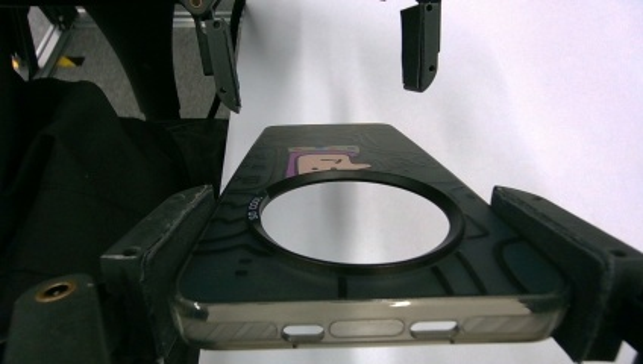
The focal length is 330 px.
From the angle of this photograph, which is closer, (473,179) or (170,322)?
(170,322)

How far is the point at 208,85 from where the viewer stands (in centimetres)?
111.8

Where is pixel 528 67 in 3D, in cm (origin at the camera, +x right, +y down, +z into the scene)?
(20.7, -11.4, 32.6)

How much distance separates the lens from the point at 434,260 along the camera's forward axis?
0.071 m

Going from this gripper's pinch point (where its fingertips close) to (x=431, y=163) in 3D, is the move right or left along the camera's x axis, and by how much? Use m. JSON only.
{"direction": "right", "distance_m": 0.038}

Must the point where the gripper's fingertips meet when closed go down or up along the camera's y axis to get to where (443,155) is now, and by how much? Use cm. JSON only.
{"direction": "up", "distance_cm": 2.8}

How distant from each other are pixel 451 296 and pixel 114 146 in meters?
0.292

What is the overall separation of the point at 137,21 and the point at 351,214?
0.346 m

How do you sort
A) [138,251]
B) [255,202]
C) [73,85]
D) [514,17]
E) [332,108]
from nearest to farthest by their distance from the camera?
[138,251]
[255,202]
[332,108]
[73,85]
[514,17]

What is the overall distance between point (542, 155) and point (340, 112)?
0.570 ft

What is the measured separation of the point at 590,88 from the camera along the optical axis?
1.034ft

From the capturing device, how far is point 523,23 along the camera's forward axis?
0.359 m

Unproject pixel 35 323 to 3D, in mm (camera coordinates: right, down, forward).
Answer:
(-44, 22, 51)

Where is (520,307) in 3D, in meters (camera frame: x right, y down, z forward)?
(0.038, 0.024, 0.062)

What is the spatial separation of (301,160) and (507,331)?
0.097 m

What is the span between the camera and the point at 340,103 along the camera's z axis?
11.56 inches

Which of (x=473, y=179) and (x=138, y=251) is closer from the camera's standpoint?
(x=138, y=251)

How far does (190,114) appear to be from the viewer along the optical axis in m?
1.061

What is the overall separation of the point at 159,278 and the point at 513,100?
0.332 meters

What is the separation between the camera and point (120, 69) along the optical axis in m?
1.178

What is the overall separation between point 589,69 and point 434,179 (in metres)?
0.333

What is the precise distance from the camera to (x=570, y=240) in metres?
0.066

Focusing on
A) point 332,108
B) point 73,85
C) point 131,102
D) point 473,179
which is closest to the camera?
point 473,179

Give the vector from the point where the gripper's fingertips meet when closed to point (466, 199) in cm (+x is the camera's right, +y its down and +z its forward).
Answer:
(3.5, -0.1, -1.4)

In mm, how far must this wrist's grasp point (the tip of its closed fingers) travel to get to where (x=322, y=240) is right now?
126

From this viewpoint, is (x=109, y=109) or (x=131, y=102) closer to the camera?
(x=109, y=109)

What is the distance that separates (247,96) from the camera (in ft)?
0.958
